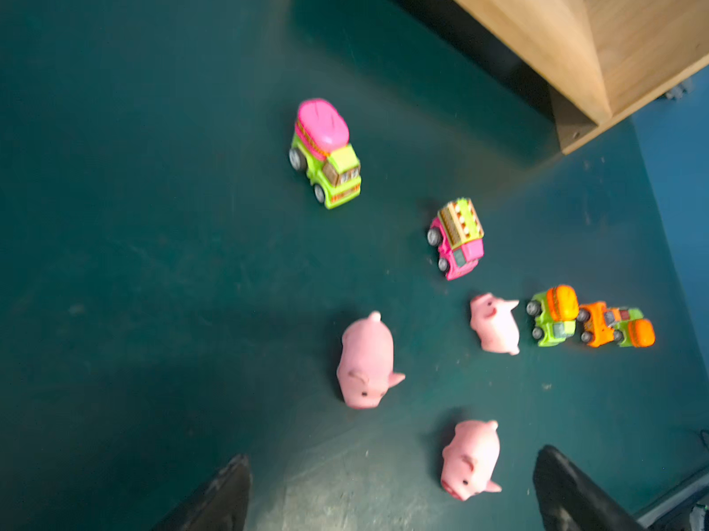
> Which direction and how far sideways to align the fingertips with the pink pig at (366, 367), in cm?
left: 1.1
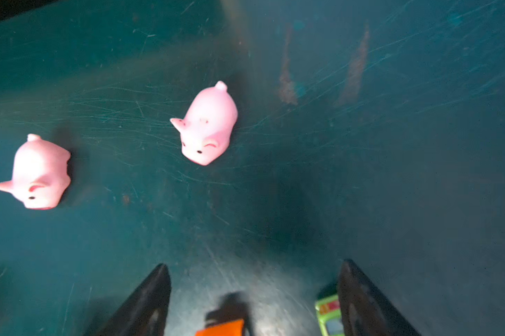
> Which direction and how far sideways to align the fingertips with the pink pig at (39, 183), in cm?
left: 14.1
